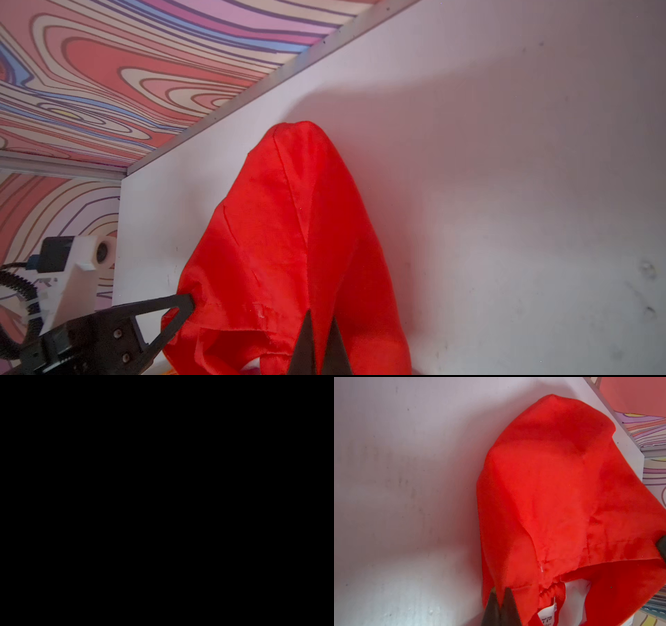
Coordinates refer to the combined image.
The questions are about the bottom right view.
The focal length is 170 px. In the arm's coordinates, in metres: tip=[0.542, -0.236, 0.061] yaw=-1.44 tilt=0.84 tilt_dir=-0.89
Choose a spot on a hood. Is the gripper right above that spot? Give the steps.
Hood: at (557, 494)
Going straight down, the gripper lands at: (460, 572)
Gap right in the picture ≈ 0.091 m
Gap up in the picture ≈ 0.050 m
Picture right, in the arm's axes = (cos(yaw), sin(yaw)) = (cos(-1.44), sin(-1.44)) = (0.130, -0.991)
Picture up, in the arm's axes = (-sin(yaw), cos(yaw)) = (0.991, 0.130)
Move = gap right * picture right + gap up * picture up = 0.091 * (0.130, -0.991) + 0.050 * (0.991, 0.130) = (0.061, -0.084) m
Goal = tip + move = (0.542, -0.236) + (0.061, -0.084) = (0.603, -0.320) m
Distance to move = sqrt(0.061^2 + (-0.084)^2) = 0.104 m
Lined up (within 0.02 m)? 0.104 >= 0.02, so no
